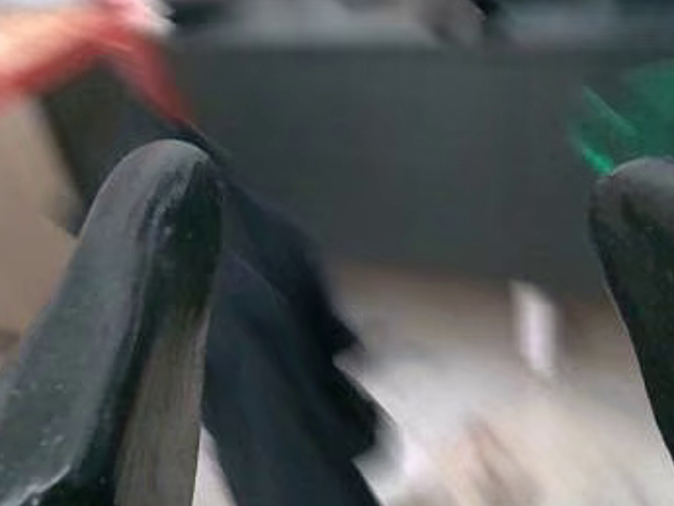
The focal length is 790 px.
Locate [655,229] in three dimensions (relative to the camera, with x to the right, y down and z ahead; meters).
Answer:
(0.034, -0.002, 0.085)

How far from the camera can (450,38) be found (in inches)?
32.41

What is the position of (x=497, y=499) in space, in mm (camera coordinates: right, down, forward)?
(198, 306, 963)

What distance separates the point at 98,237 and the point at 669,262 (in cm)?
5.8

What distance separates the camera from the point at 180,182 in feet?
0.275

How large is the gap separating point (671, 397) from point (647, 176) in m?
0.025

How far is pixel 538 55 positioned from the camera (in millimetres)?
798

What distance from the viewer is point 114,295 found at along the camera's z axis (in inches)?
2.63

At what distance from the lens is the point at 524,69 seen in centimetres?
80.9

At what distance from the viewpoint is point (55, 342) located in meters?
0.064

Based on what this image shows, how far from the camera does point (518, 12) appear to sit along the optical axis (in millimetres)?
806

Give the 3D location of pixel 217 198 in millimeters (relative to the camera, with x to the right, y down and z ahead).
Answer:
(-15, -7, 97)

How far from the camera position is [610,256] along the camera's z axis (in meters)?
0.098

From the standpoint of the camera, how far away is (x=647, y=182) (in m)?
0.090

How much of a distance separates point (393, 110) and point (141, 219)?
0.830 metres
